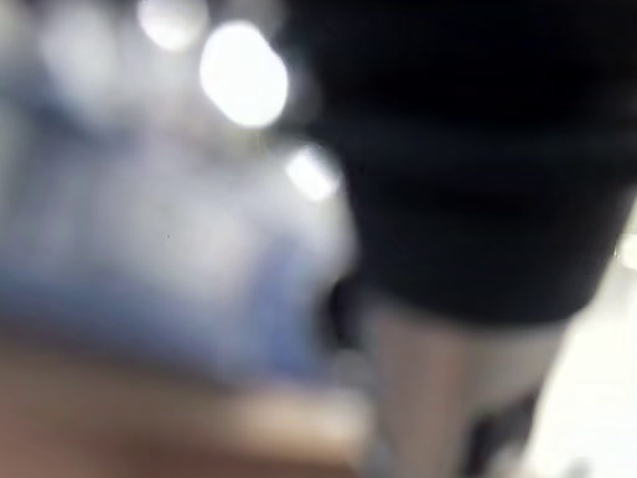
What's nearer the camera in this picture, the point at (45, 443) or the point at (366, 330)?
point at (366, 330)
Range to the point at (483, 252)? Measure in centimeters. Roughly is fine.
6
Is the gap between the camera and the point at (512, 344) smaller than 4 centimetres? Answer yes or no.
no
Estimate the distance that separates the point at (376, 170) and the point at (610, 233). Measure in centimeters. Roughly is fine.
4
